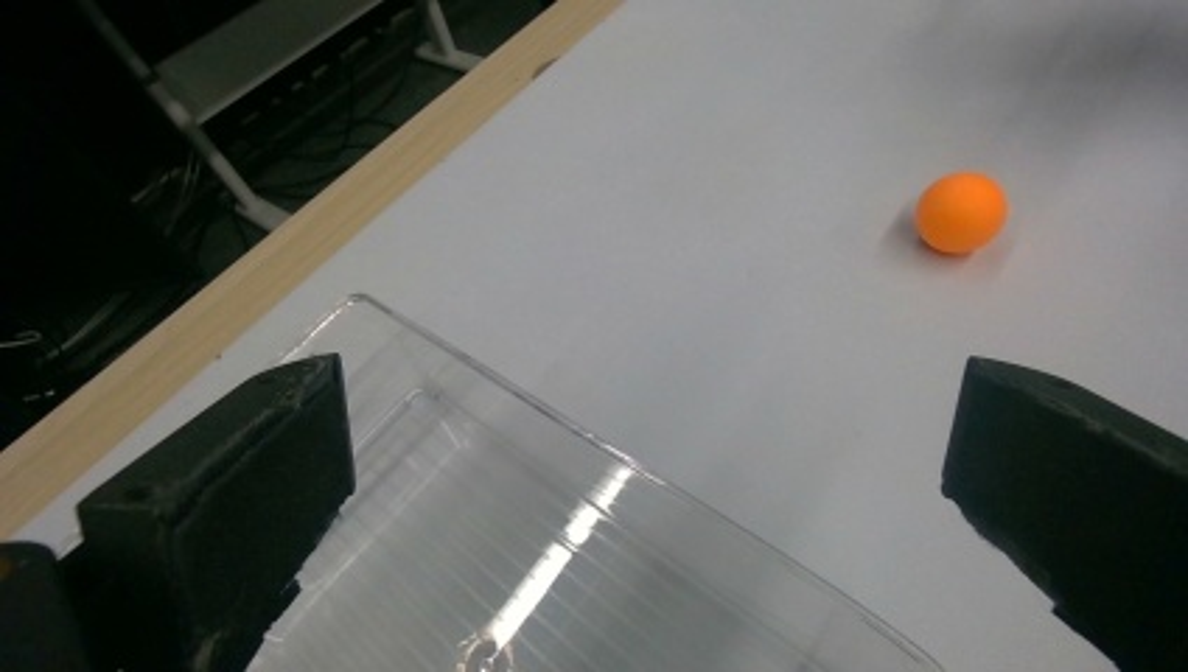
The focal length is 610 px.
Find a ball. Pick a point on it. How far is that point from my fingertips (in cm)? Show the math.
Where the fingertips would meet: pixel (645, 376), depth: about 11.4 cm
Ball: pixel (962, 214), depth: about 29.3 cm
Forward = object depth - fingertip depth = 29.3 - 11.4 = 17.9 cm
Right of the fingertips: about 16.9 cm
Down from the fingertips: about -6.7 cm
Distance = sqrt(forward^2 + right^2 + down^2) = sqrt(17.9^2 + 16.9^2 + (-6.7)^2) = 25.5 cm
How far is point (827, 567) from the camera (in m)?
0.245
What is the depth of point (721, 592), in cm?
24.6
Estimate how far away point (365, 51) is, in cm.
200.8
